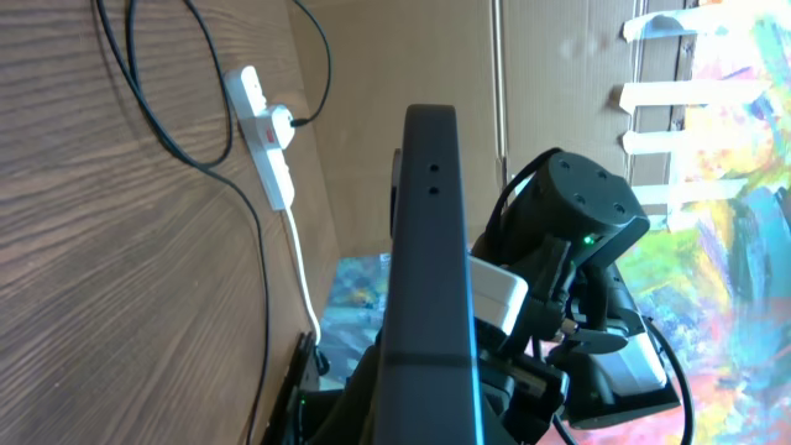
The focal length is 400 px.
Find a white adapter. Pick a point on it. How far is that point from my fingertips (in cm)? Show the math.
Where the fingertips would meet: pixel (392, 365), depth ≈ 9.5 cm
White adapter: pixel (265, 121), depth ≈ 52.2 cm
Ahead = object depth − fingertip depth = 52.2 − 9.5 = 42.7 cm
Right of the fingertips ≈ -17.0 cm
Down from the fingertips ≈ -16.6 cm
Distance = √(ahead² + right² + down²) = √(42.7² + (-17.0)² + (-16.6)²) = 48.9 cm
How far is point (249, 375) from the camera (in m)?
0.47
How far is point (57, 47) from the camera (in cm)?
26.2
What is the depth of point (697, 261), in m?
1.08
